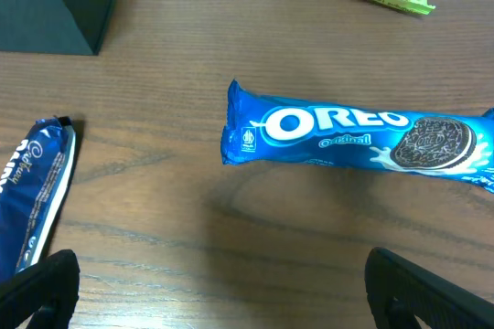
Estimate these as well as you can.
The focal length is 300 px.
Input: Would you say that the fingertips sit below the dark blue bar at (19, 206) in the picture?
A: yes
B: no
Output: A: yes
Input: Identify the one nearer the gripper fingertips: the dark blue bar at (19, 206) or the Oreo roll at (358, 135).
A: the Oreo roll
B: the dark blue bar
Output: A: the Oreo roll
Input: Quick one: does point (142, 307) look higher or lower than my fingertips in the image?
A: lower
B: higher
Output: A: lower
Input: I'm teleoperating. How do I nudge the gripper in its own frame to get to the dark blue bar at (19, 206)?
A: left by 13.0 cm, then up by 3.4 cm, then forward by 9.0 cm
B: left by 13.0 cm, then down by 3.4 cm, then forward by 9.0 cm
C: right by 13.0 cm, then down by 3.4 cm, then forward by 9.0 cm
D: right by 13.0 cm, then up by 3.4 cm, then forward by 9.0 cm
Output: B: left by 13.0 cm, then down by 3.4 cm, then forward by 9.0 cm
